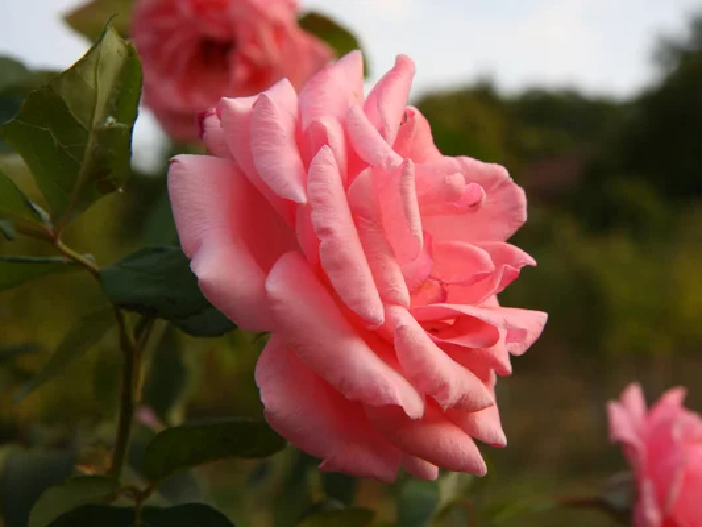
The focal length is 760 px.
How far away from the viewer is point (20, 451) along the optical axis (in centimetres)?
34

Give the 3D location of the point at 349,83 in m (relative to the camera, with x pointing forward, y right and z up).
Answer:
(0.22, 0.00, 0.05)

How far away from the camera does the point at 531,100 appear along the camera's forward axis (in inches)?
381

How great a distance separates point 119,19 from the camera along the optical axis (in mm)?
473

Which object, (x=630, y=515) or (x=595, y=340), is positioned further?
(x=595, y=340)

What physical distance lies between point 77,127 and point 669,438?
1.19 feet

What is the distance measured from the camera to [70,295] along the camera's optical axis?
84.6 inches

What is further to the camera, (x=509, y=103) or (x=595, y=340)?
(x=509, y=103)

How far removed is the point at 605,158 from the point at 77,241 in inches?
247

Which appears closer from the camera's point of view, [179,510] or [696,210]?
[179,510]

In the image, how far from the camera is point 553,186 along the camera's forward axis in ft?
25.4

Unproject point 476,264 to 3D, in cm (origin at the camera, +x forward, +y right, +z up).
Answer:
(21, 3, 0)

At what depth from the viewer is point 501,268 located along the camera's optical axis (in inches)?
8.1

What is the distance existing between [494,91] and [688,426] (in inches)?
293

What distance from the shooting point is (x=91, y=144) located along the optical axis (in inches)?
8.6

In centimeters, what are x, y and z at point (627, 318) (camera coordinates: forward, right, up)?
(334, 123, -24)

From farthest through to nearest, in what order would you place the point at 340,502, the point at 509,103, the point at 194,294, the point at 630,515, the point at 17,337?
1. the point at 509,103
2. the point at 17,337
3. the point at 630,515
4. the point at 340,502
5. the point at 194,294

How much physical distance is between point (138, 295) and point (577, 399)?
3.13 meters

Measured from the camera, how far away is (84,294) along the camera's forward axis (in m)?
2.14

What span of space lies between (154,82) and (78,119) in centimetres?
25

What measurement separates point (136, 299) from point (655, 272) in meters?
3.57

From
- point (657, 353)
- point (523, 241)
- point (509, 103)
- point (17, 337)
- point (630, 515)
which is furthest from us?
point (509, 103)

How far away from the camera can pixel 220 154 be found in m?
0.21
